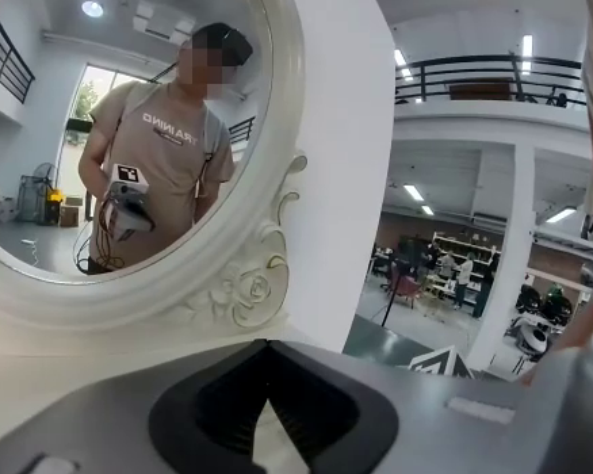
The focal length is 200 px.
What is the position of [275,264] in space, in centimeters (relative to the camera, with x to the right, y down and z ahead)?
(-3.5, 4.7, 33.9)

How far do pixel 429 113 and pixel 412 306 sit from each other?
356.6cm

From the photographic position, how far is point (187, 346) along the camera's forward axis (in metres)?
0.25

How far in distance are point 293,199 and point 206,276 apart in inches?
7.06

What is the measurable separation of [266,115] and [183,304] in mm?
293

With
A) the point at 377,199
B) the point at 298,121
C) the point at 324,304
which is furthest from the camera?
the point at 377,199

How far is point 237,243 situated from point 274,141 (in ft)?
0.51

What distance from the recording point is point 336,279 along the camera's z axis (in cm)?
59.5

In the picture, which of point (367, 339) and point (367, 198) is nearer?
point (367, 198)

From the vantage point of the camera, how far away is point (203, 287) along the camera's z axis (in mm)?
253

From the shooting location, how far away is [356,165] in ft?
1.79

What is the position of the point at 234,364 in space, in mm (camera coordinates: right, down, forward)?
(-24, 53, 73)

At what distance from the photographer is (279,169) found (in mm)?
291

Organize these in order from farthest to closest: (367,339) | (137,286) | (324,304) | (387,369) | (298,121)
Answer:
(367,339) > (324,304) > (298,121) > (137,286) > (387,369)

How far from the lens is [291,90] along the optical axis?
27.8 centimetres

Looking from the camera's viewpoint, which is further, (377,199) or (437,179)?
(437,179)

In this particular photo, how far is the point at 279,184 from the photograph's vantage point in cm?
30.1

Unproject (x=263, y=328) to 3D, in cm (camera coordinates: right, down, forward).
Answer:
(-5.8, 17.0, 35.5)

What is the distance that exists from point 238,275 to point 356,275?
1.771 ft

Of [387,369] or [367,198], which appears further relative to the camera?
[367,198]

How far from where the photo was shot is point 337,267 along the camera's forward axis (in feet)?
1.91

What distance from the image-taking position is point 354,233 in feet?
2.03

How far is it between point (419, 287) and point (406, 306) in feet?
1.48
